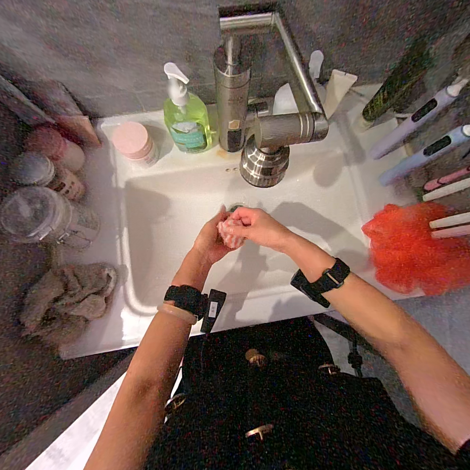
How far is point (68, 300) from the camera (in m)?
0.33
